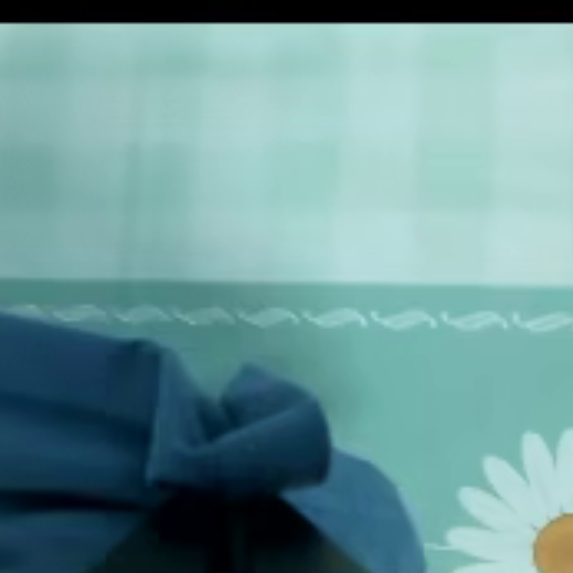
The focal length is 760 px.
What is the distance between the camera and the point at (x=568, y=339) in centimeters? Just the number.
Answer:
40.7
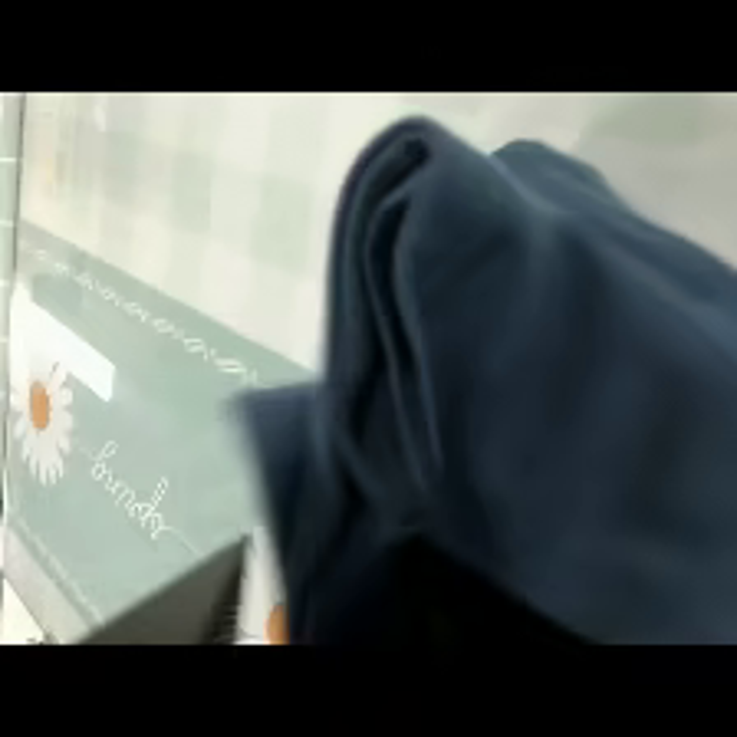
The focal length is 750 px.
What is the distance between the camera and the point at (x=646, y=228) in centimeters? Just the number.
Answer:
21.3
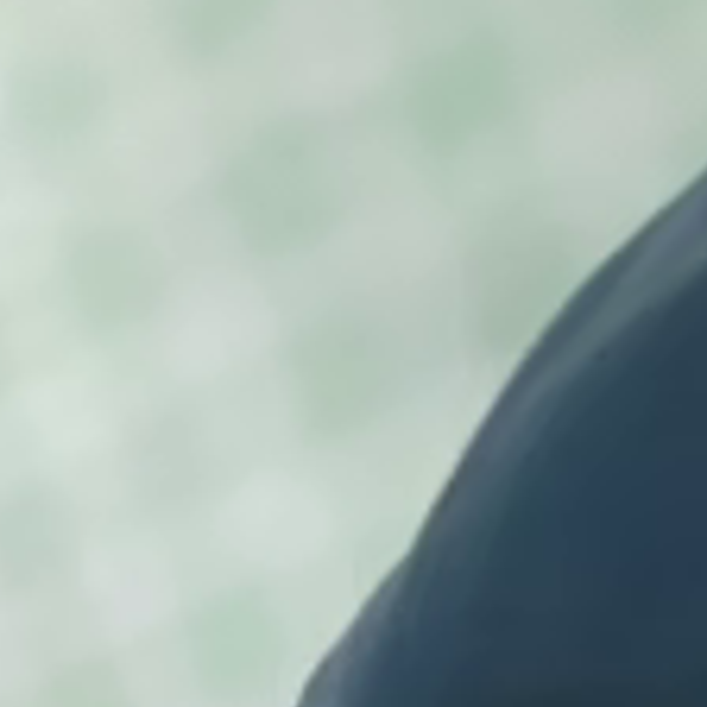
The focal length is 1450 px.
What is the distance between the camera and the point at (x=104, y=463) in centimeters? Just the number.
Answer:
60.6
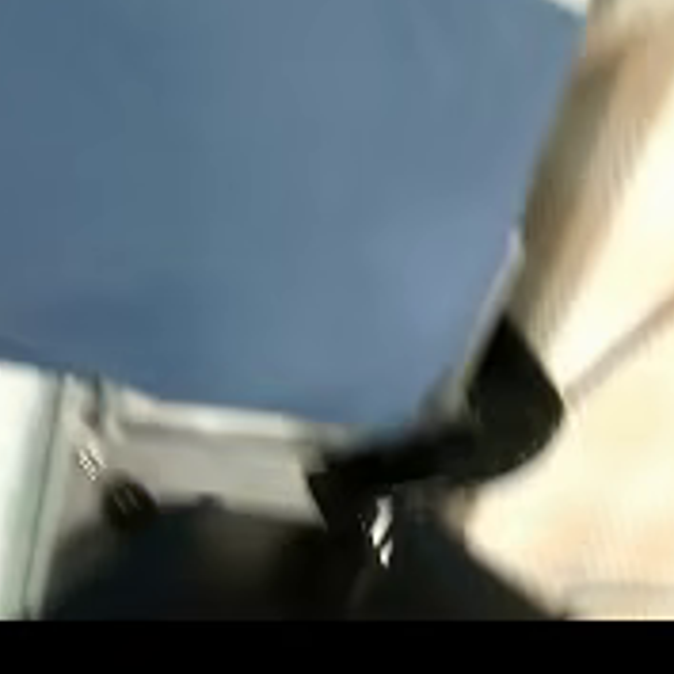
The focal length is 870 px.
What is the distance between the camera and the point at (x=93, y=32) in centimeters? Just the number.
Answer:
28.7
